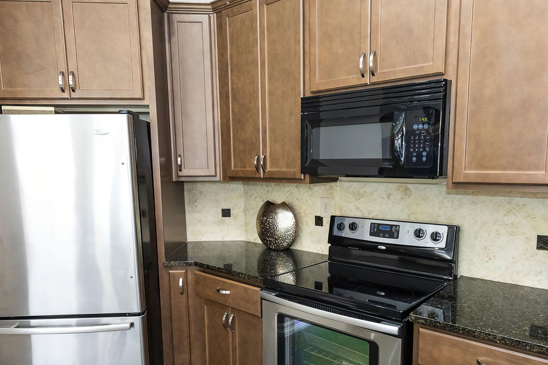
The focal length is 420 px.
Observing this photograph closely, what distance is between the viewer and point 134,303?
228 cm

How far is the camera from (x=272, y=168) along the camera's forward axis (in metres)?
2.37

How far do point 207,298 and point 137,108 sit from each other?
1.18 m

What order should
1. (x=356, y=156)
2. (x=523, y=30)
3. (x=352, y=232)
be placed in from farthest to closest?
(x=352, y=232)
(x=356, y=156)
(x=523, y=30)

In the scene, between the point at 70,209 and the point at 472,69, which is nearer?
the point at 472,69

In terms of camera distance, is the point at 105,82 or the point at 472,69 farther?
the point at 105,82

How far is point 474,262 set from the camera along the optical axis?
76.0 inches

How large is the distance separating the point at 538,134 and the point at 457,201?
58 centimetres

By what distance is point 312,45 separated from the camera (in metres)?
2.12

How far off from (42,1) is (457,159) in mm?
2240

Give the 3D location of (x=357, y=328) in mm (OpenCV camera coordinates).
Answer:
(329, 577, 1601)

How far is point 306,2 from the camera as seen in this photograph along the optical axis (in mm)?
2144

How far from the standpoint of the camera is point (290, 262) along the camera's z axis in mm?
2344

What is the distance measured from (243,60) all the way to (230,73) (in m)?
0.13

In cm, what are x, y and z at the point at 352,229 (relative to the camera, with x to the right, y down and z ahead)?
(43, 26, 229)

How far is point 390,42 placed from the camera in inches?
72.3

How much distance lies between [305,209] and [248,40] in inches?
40.9

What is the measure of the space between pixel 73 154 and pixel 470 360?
78.7 inches

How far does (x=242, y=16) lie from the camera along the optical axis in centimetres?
247

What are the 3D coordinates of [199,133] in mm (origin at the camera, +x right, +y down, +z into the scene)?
(-454, -299, 2707)

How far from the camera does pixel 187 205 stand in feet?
9.85

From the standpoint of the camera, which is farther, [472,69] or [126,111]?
[126,111]

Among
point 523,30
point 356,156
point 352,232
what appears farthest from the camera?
point 352,232
